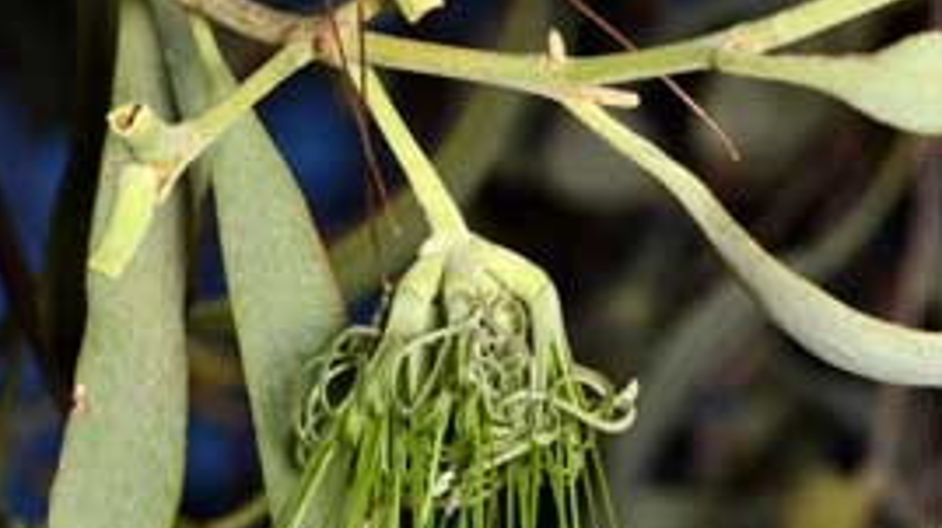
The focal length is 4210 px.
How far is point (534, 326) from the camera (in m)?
0.310
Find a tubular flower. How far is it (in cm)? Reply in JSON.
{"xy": [456, 452], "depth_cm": 31.7}
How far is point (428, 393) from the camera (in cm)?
31.5
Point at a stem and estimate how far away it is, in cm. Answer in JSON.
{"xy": [414, 162], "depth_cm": 30.8}
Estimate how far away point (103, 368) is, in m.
0.316
